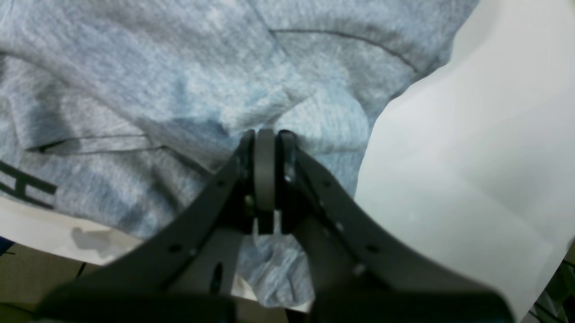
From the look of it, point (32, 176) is 126 mm from the camera.
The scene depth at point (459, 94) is 179 mm.
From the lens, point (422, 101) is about 175 mm away.
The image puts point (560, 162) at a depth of 225 mm.
